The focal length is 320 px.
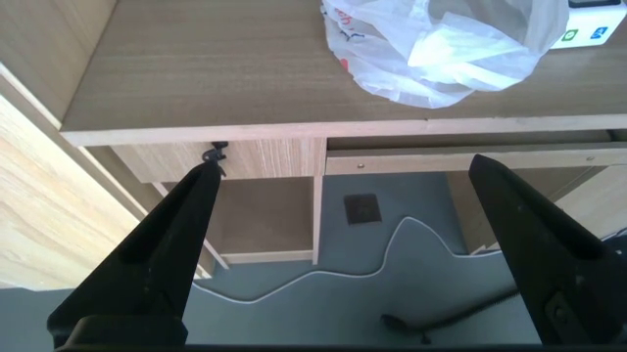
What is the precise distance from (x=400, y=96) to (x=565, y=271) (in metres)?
0.341

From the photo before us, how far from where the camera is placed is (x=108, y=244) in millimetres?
635

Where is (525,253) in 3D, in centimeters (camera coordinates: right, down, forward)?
(6.1, 2.1, 9.4)

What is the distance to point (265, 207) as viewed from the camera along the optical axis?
0.975 metres

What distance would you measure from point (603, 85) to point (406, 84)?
280 mm

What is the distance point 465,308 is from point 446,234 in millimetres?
229

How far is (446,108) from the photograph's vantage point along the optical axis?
400 millimetres

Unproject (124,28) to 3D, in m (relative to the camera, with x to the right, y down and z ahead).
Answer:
(-0.277, -0.221, 0.465)

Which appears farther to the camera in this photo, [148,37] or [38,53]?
[148,37]

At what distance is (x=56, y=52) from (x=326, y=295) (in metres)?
0.823

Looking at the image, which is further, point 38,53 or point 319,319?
point 319,319

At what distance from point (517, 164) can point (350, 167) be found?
26.7 cm

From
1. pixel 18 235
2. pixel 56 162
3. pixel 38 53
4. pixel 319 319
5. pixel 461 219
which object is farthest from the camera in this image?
pixel 461 219

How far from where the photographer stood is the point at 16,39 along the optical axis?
0.314m

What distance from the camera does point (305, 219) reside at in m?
0.952

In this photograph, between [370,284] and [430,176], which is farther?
[430,176]

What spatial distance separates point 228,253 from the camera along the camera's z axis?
0.907 metres

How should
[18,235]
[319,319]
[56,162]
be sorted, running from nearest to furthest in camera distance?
[56,162]
[18,235]
[319,319]

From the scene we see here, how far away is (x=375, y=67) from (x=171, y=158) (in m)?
0.291

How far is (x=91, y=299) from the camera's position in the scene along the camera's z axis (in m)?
0.071

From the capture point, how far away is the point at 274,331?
89.4 centimetres

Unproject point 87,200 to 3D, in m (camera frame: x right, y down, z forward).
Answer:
(-0.354, 0.030, 0.499)

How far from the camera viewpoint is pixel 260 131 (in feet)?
1.268
